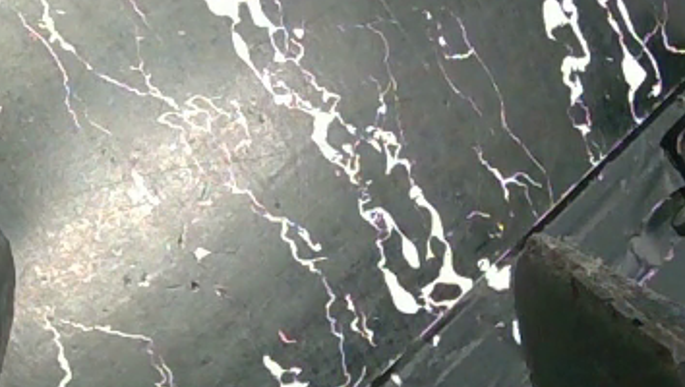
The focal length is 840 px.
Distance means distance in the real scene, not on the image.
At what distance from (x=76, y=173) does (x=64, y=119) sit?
2.0 cm

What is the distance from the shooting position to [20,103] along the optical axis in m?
0.288

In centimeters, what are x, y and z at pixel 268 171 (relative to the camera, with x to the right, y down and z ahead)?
(-3.1, -0.9, 34.1)

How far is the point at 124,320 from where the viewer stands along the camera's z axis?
0.314 metres

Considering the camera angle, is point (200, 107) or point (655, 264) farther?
point (655, 264)

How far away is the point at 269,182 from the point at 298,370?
80mm

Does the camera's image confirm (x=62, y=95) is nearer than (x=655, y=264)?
Yes

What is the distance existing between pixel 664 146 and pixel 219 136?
0.258 meters

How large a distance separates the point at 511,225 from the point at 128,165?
7.52 inches

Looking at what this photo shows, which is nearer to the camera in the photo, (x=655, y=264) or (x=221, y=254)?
(x=221, y=254)

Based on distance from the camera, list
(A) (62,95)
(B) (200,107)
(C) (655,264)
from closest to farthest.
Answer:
(A) (62,95), (B) (200,107), (C) (655,264)

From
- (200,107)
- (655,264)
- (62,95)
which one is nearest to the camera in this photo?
(62,95)

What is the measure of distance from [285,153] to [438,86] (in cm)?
8.3

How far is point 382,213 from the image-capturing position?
1.218ft

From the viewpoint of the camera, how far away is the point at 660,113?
0.460 meters

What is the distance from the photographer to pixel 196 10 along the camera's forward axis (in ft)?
1.051

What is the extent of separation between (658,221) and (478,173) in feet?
0.417

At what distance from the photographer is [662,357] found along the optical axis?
97mm

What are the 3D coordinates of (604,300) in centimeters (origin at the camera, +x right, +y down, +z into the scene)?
(3.4, 1.4, 11.4)

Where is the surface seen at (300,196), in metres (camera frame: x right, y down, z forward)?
(-0.018, 0.001, 0.350)

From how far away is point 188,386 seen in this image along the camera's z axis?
33.0 centimetres

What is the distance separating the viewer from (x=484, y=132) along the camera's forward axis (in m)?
0.398

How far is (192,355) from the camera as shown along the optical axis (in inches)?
12.97
